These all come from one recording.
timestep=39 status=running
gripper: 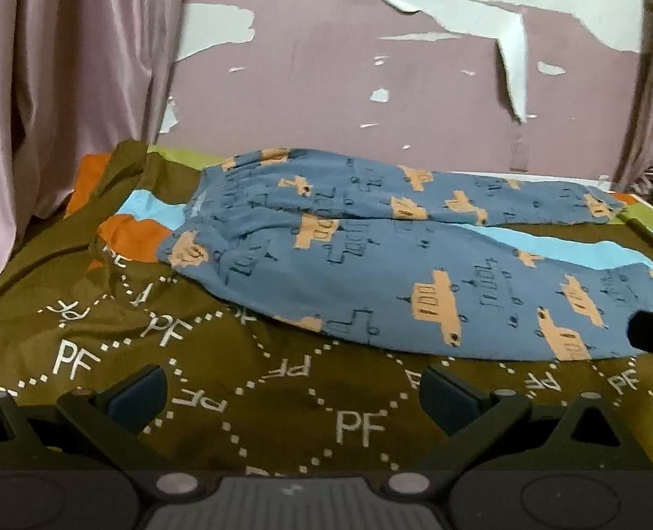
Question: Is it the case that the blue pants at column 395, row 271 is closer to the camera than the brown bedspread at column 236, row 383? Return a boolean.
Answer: false

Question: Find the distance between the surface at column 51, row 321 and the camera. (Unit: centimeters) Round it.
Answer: 24

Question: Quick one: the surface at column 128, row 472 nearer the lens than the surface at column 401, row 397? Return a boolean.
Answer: true

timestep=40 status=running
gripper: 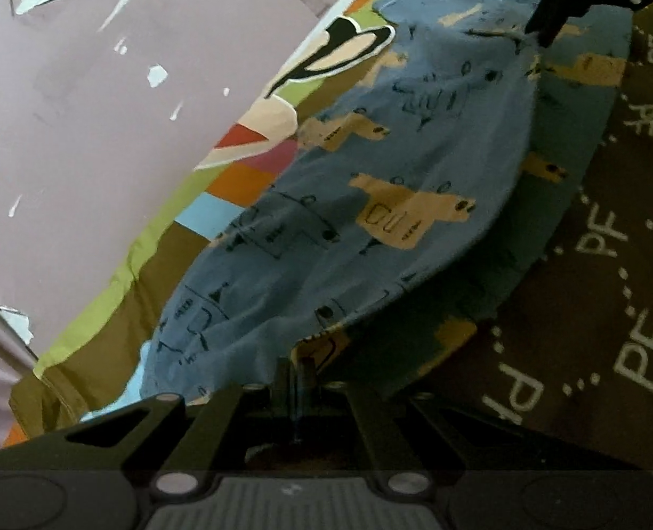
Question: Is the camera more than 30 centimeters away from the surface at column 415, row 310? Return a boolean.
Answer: false

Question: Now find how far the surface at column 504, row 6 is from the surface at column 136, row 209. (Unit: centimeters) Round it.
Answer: 46

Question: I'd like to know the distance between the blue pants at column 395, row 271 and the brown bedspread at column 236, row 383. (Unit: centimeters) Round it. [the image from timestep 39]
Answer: 19

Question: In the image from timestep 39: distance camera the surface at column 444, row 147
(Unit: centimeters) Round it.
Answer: 64

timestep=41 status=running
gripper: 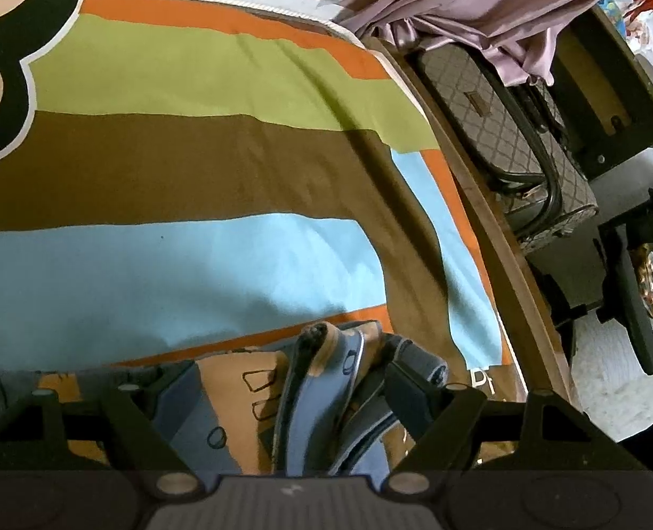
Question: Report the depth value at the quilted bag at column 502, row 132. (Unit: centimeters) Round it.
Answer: 45

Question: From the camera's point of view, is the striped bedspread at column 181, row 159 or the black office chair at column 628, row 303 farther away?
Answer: black office chair

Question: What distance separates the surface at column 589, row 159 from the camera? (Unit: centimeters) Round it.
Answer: 57

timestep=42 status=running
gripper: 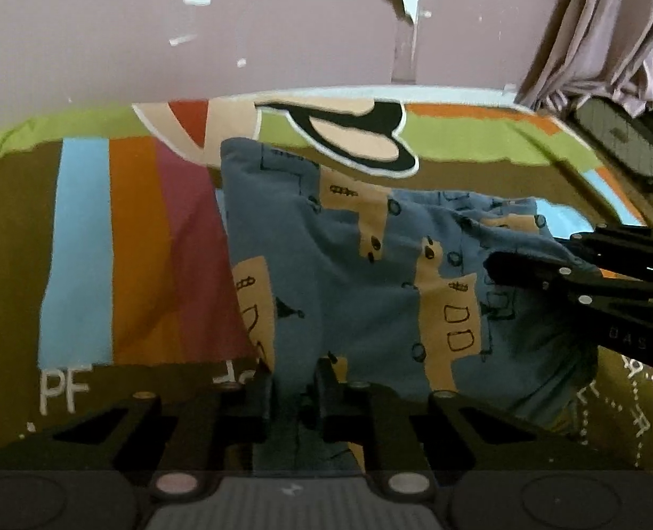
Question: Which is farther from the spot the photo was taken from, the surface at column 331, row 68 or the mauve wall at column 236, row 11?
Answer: surface at column 331, row 68

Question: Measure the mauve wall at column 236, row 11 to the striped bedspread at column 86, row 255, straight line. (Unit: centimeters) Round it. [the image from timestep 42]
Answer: 30

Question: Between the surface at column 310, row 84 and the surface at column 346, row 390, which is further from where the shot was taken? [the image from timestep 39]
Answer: surface at column 310, row 84

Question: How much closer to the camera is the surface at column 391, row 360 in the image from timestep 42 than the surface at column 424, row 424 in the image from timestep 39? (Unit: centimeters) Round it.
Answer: 6

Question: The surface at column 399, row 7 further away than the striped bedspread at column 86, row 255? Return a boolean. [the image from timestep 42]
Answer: true

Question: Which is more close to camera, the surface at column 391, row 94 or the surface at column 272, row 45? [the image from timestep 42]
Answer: surface at column 272, row 45

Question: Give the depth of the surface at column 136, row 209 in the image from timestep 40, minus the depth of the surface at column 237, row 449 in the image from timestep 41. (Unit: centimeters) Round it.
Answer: 26

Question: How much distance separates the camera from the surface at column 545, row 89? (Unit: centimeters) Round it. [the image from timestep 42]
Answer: 61

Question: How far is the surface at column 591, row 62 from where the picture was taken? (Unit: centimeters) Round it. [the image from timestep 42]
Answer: 53

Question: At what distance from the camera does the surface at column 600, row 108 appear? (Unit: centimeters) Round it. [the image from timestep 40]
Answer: 20

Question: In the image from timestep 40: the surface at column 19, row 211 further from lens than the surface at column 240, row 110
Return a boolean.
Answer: false

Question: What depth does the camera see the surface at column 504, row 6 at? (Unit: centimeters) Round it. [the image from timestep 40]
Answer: 31

